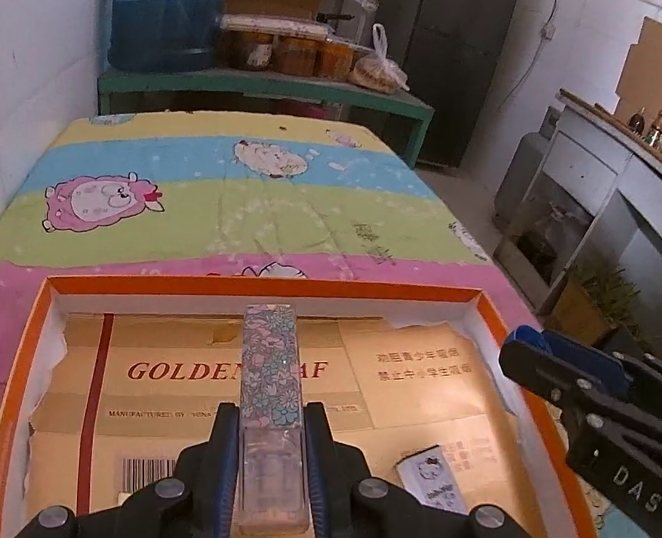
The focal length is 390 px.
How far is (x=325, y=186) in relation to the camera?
16.45 inches

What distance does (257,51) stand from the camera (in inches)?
31.07

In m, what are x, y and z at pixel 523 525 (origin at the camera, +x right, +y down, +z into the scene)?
(0.121, 0.143, 0.169)

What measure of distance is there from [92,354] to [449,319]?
0.246 m

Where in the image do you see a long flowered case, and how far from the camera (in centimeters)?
(268, 371), 11.9 centimeters

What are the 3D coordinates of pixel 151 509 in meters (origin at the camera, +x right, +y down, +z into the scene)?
(-0.036, 0.049, 0.061)

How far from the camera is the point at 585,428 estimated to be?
0.098 meters

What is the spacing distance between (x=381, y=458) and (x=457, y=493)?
4.6 centimetres

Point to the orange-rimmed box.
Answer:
[17,378]

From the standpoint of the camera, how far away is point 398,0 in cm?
158.9

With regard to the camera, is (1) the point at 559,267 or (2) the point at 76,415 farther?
(1) the point at 559,267

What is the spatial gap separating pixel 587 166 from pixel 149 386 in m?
1.386

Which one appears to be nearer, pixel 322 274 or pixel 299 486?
pixel 299 486

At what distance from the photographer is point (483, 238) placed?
164.4 centimetres

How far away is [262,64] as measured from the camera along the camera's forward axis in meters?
0.814

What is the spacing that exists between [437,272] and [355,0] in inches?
72.64

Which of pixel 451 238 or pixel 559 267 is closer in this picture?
pixel 451 238

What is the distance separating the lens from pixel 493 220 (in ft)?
5.975

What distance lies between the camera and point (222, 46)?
77.4 cm

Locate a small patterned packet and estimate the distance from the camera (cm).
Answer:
(434, 478), 16.9 cm
